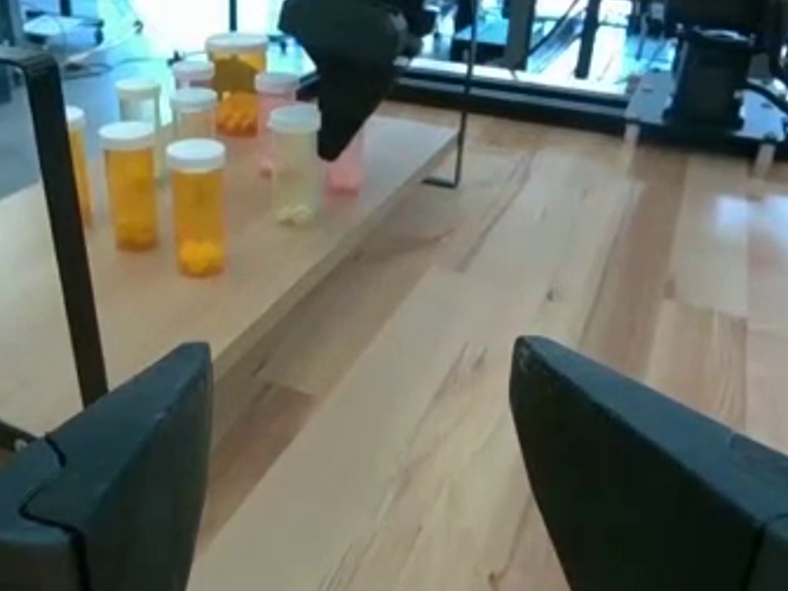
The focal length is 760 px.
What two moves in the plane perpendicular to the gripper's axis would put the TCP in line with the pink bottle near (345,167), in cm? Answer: 2.3 to the right; 6.4 down
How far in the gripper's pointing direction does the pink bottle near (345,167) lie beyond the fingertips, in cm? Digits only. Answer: 36.8
